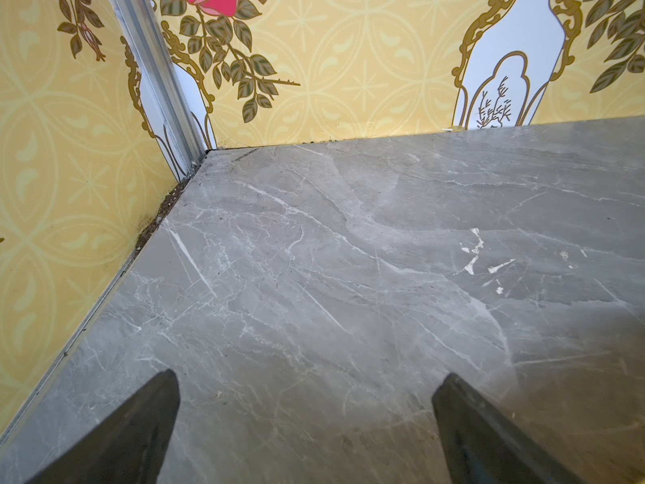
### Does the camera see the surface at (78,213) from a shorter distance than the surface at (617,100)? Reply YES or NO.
YES.

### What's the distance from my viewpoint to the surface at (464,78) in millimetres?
426

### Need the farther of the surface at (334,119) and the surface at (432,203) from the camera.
surface at (334,119)

